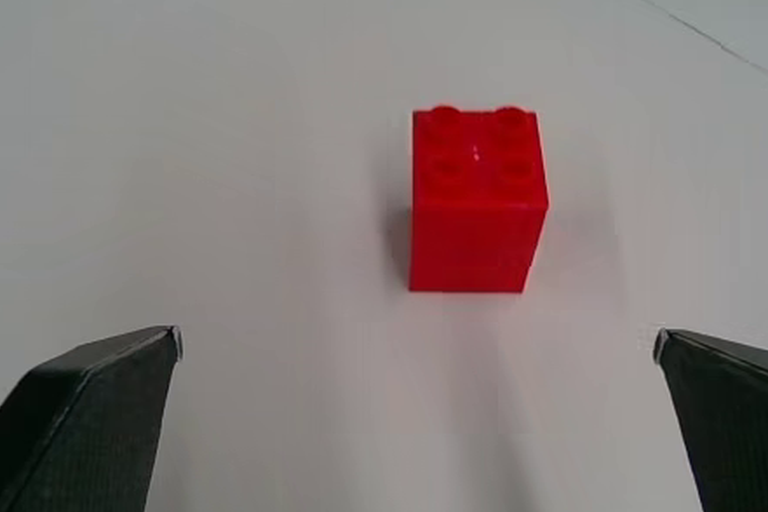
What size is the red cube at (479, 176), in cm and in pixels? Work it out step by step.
Actual size ~ 4.7 cm
Edge pixels: (478, 291), (480, 110)
Size in pixels = sqrt((480 - 478)**2 + (291 - 110)**2) = 181 px
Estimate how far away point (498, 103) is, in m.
0.229
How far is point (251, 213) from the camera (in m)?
0.203
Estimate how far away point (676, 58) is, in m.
0.245
